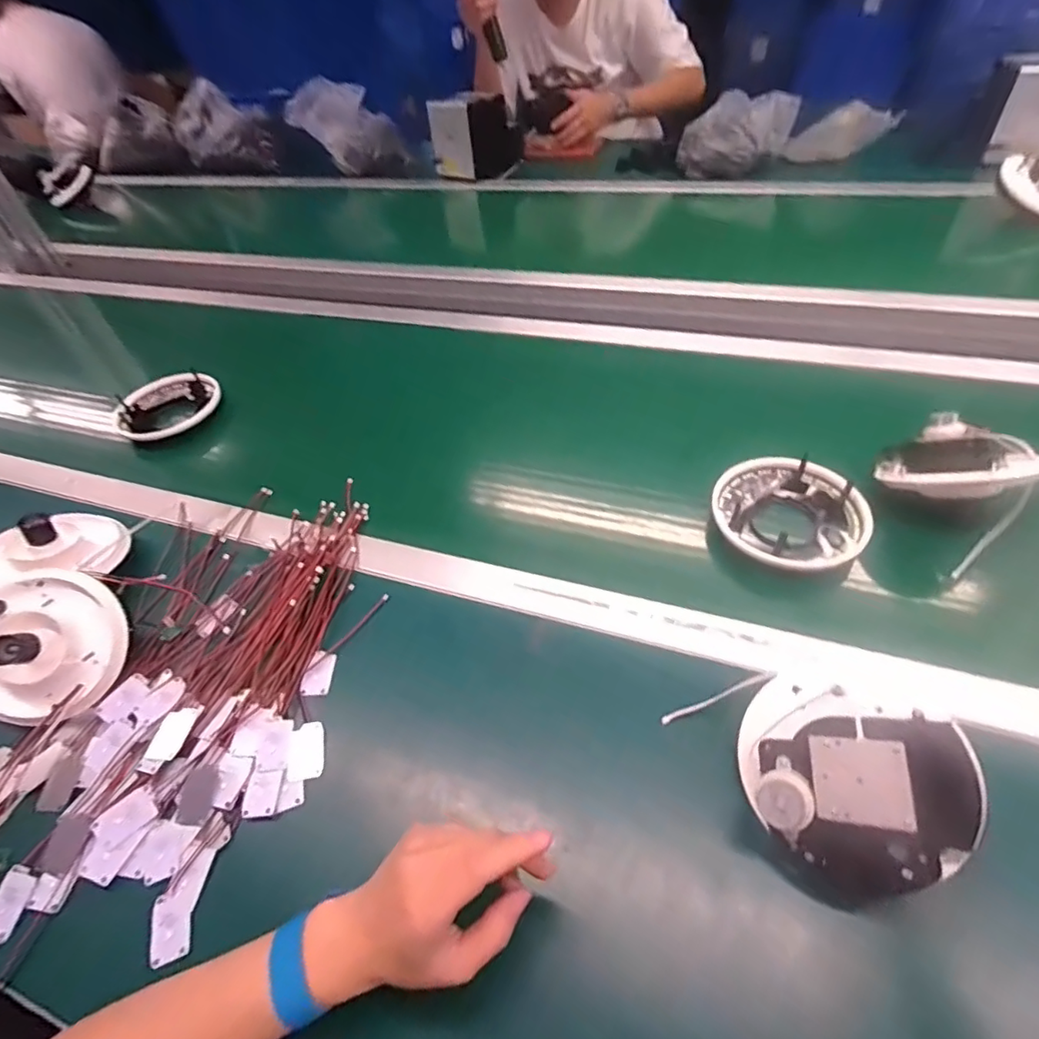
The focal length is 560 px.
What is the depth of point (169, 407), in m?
0.722
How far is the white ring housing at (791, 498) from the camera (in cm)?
52.5
